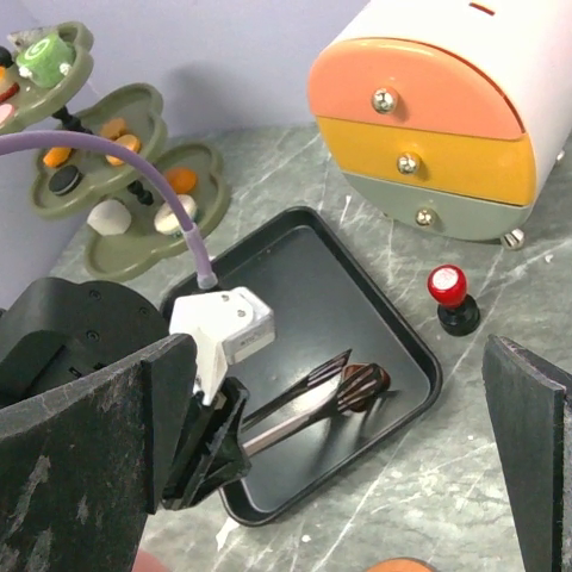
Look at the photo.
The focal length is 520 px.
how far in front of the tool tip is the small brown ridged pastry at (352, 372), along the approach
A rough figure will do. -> 7 in or so.
